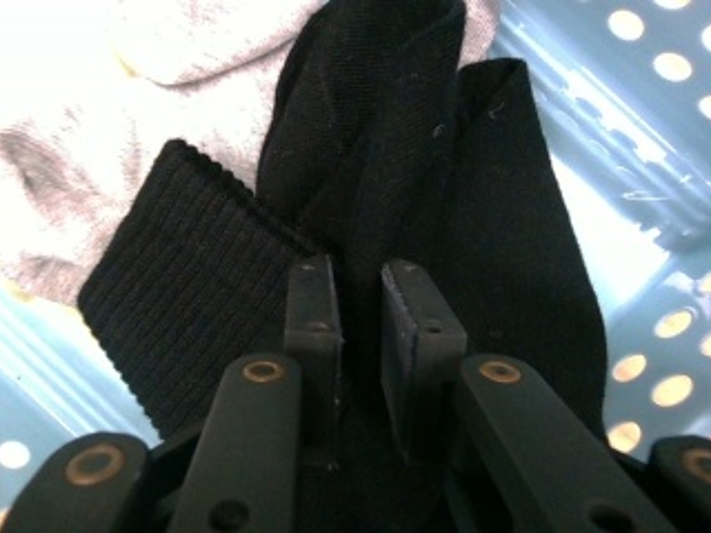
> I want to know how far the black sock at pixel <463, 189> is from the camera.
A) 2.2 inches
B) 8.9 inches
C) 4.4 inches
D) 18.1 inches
C
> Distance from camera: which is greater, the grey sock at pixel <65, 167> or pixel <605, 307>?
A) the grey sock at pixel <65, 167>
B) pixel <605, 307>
B
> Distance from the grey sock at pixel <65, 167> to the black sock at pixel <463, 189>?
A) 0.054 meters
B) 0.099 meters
B
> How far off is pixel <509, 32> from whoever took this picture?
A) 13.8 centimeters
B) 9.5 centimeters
A
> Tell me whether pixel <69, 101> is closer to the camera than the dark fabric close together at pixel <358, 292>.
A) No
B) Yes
A
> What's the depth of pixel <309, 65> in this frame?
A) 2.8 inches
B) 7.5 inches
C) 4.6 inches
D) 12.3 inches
C
